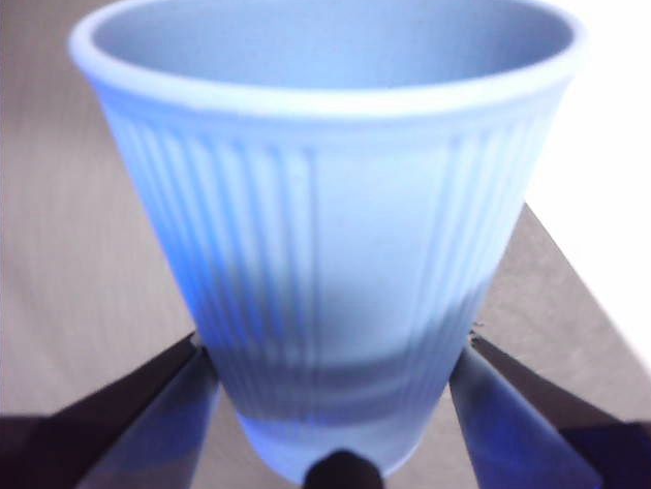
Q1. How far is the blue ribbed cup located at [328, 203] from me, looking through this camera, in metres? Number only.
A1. 0.055

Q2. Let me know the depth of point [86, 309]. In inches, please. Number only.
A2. 12.7

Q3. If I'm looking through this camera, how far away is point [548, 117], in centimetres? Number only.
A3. 5.8

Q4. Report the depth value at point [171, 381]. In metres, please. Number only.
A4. 0.094

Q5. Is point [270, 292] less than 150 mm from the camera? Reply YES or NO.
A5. YES

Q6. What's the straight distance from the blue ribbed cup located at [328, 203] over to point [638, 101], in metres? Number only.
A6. 0.640

